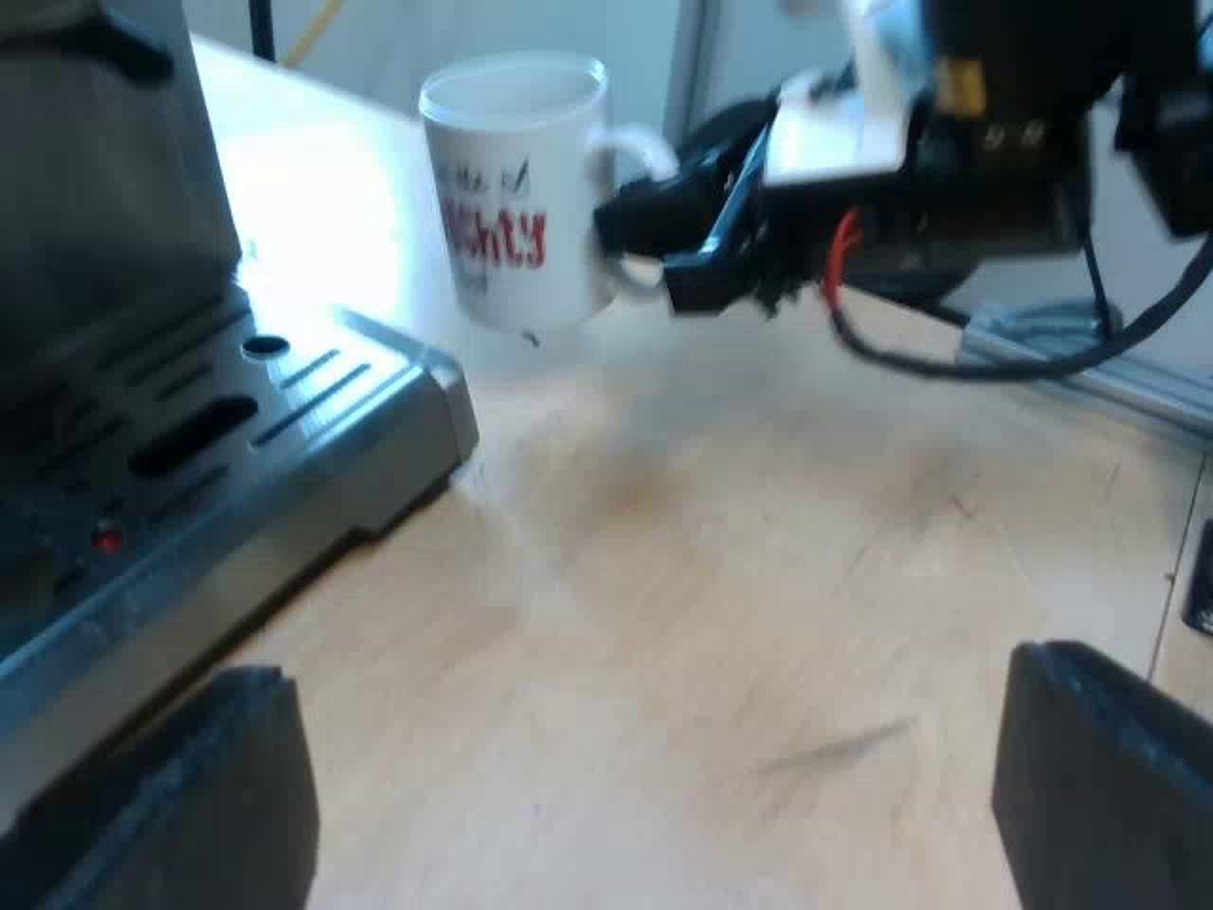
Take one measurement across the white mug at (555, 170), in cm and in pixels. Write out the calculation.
Actual size ≈ 11.9 cm
Opposite edges: (532, 54), (586, 318)
Size in the image = √((586 - 532)² + (318 - 54)²) = 269 px
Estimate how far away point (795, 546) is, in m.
0.497
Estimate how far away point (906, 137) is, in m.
0.380
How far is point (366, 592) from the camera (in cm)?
44.8
